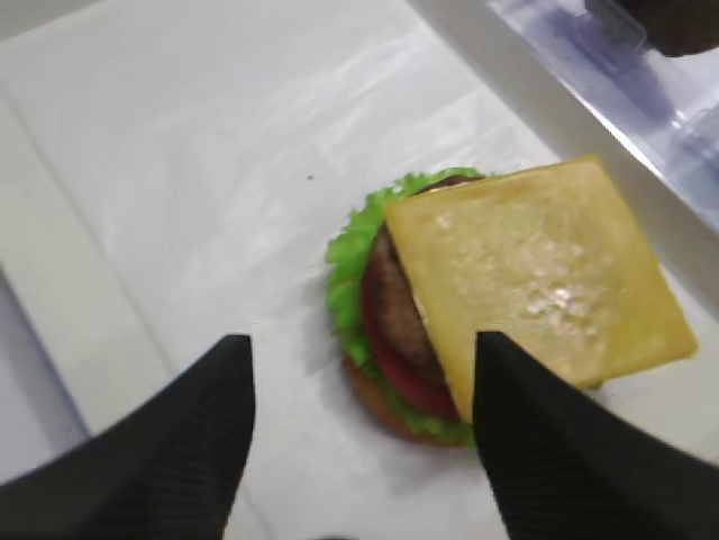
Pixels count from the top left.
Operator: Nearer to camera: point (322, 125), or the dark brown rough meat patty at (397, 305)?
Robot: Pretty sure it's the dark brown rough meat patty at (397, 305).
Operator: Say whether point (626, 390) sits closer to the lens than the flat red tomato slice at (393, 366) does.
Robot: no
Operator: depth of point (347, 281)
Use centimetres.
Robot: About 21.6 centimetres.
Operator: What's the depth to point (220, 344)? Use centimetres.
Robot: Looks like 11.0 centimetres.
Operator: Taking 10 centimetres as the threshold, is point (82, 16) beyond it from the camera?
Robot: yes
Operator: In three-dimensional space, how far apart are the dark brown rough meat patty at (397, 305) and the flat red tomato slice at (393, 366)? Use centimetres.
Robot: About 2.2 centimetres.
